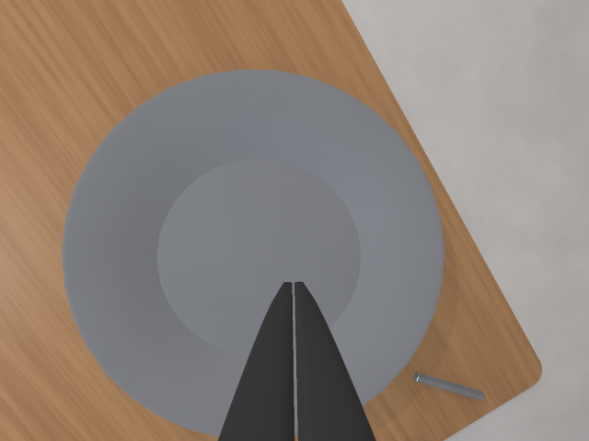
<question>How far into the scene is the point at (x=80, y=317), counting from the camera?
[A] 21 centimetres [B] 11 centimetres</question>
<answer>A</answer>
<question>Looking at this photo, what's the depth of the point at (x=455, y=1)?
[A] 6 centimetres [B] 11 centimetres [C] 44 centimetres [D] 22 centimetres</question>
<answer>D</answer>
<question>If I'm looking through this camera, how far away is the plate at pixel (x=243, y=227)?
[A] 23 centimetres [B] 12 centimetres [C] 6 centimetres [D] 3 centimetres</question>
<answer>A</answer>
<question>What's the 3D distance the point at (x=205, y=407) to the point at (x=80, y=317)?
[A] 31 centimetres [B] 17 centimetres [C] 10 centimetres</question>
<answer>C</answer>
